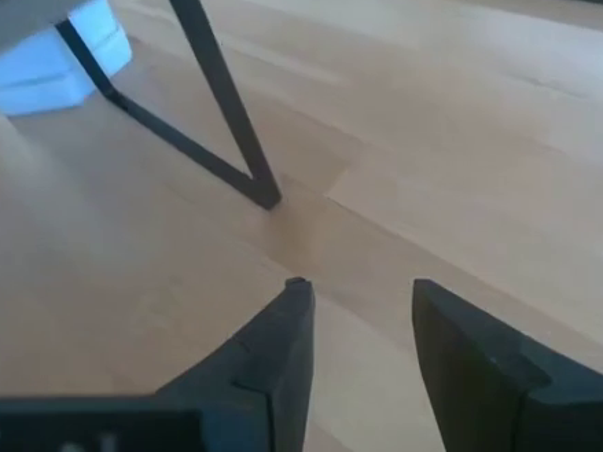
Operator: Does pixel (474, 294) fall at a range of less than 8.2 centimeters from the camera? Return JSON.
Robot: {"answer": false}
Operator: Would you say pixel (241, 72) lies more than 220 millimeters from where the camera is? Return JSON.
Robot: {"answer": true}
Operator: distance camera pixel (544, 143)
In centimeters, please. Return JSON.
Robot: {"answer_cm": 24.2}
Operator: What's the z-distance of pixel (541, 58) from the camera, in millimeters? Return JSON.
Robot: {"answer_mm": 283}
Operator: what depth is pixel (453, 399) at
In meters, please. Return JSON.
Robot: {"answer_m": 0.081}
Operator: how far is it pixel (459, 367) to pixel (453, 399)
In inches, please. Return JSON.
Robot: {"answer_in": 0.3}
